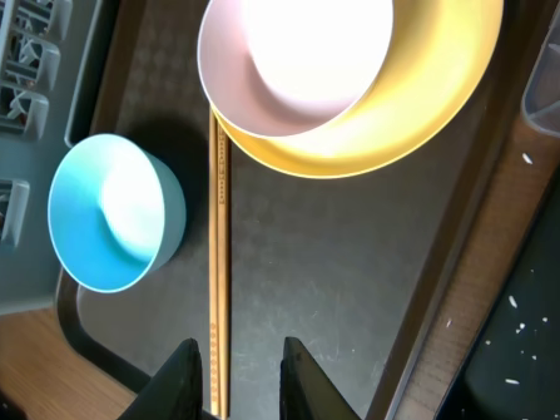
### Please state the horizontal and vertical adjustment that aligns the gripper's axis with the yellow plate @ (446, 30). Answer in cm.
right 12.3 centimeters and up 7.6 centimeters

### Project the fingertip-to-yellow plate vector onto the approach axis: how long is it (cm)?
~19.3 centimeters

